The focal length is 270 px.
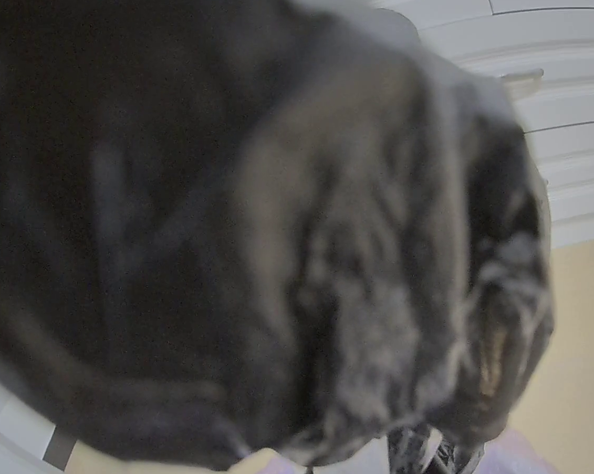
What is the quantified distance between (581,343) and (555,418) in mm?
132

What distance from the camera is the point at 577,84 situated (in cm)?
24.6

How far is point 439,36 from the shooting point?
0.301m

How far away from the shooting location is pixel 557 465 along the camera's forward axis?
147 mm

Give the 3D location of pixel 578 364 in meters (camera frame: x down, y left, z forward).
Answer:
(0.169, -0.385, 0.218)

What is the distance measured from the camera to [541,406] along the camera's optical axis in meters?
0.214

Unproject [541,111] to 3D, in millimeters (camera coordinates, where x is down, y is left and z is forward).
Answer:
(-211, -347, 292)

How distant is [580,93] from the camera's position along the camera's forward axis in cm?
25.0

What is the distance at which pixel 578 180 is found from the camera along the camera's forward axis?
31.1 centimetres

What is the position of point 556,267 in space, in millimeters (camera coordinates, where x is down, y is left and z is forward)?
(40, -484, 362)

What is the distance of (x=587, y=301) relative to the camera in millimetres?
274

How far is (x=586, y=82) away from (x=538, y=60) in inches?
3.59

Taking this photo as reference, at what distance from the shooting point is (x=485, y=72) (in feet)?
0.988

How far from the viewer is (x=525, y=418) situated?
0.216 m
